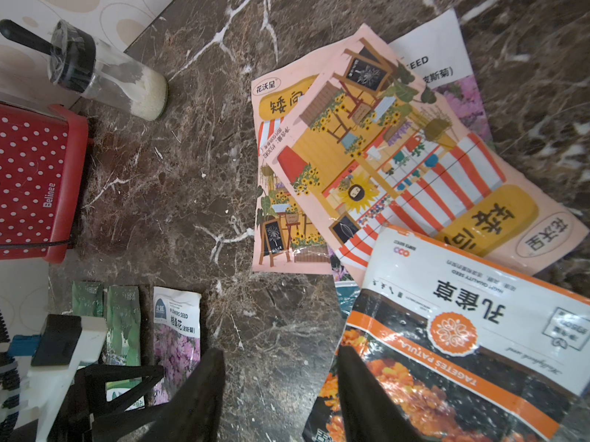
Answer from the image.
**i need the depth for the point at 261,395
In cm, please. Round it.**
23 centimetres.

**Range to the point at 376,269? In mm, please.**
164 millimetres.

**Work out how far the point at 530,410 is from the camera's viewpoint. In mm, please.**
141 millimetres.

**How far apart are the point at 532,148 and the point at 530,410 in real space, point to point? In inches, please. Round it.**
5 inches.

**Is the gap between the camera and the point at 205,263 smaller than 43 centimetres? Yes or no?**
Yes.

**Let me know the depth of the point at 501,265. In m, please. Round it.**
0.14 metres.

